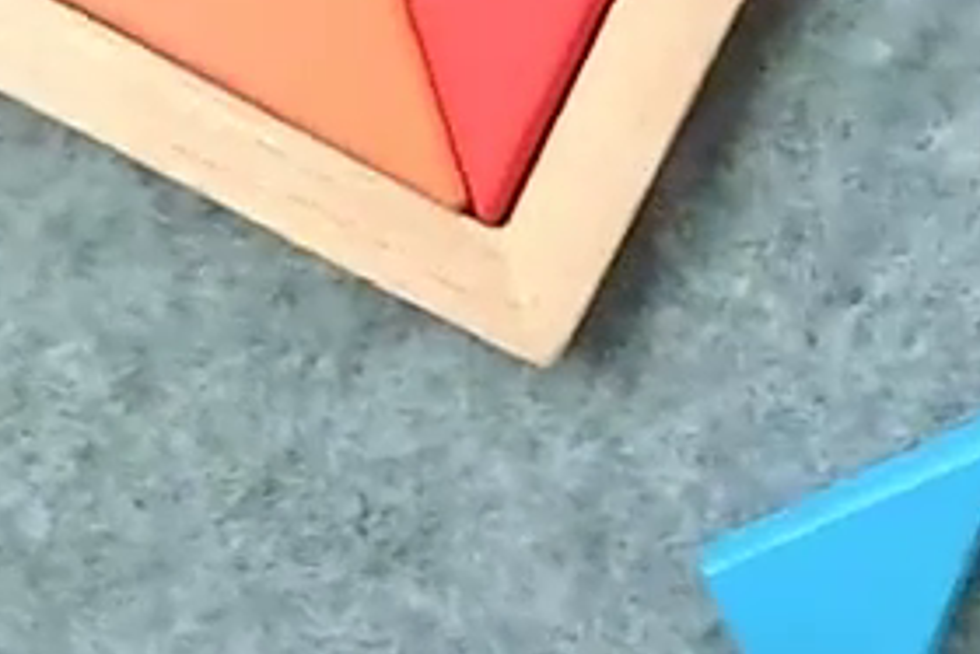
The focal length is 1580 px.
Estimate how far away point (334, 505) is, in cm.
16.0
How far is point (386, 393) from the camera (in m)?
0.16
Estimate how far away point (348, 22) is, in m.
0.14
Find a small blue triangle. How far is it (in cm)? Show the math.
Location: (866, 585)
Endpoints: (724, 533), (946, 629)
Size in pixels = sqrt((946 - 724)^2 + (629 - 533)^2) = 242 px
Actual size ≈ 2.3 cm
Depth = focal length * actual size / size in pixels = 1580 * 2.3 / 242 = 15.0 cm
